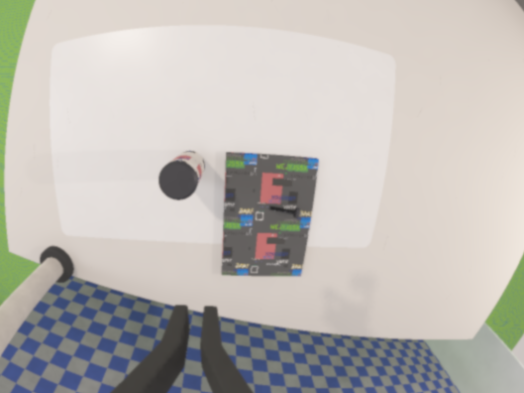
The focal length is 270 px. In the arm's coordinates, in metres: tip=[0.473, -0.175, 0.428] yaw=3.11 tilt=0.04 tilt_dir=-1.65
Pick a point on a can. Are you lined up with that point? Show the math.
Can: at (181, 176)
Where the gripper would land: (219, 163)
Gap right in the picture ≈ -0.044 m
Gap up in the picture ≈ 0.004 m
Picture right, in the arm's axes = (cos(yaw), sin(yaw)) = (cos(3.11), sin(3.11)) = (-1.000, 0.032)
Picture up, in the arm's axes = (-sin(yaw), cos(yaw)) = (-0.032, -1.000)
Move = gap right × picture right + gap up × picture up = -0.044 × (-1.000, 0.032) + 0.004 × (-0.032, -1.000) = (0.044, -0.005) m
New position = tip + move = (0.473, -0.175) + (0.044, -0.005) = (0.517, -0.180) m
Distance to move = √(0.044² + (-0.005)²) = 0.044 m
Lined up (within 0.02 m)? 0.044 ≥ 0.02, so no
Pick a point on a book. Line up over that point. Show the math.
Book: at (261, 226)
Where the gripper would land: (219, 163)
Gap right in the picture ≈ 0.081 m
Gap up in the picture ≈ -0.115 m
Picture right, in the arm's axes = (cos(yaw), sin(yaw)) = (cos(3.11), sin(3.11)) = (-1.000, 0.032)
Picture up, in the arm's axes = (-sin(yaw), cos(yaw)) = (-0.032, -1.000)
Move = gap right × picture right + gap up × picture up = 0.081 × (-1.000, 0.032) + (-0.115) × (-0.032, -1.000) = (-0.077, 0.118) m
New position = tip + move = (0.473, -0.175) + (-0.077, 0.118) = (0.396, -0.057) m
Distance to move = √((-0.077)² + 0.118²) = 0.141 m
Lined up before moving (within 0.02 m)? 0.141 ≥ 0.02, so no
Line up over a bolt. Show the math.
Bolt: at (285, 210)
Where the gripper would land: (219, 163)
Gap right in the picture ≈ 0.121 m
Gap up in the picture ≈ -0.077 m
Picture right, in the arm's axes = (cos(yaw), sin(yaw)) = (cos(3.11), sin(3.11)) = (-1.000, 0.032)
Picture up, in the arm's axes = (-sin(yaw), cos(yaw)) = (-0.032, -1.000)
Move = gap right × picture right + gap up × picture up = 0.121 × (-1.000, 0.032) + (-0.077) × (-0.032, -1.000) = (-0.119, 0.081) m
New position = tip + move = (0.473, -0.175) + (-0.119, 0.081) = (0.354, -0.094) m
Distance to move = √((-0.119)² + 0.081²) = 0.144 m
Lined up before moving (within 0.02 m)? 0.144 ≥ 0.02, so no
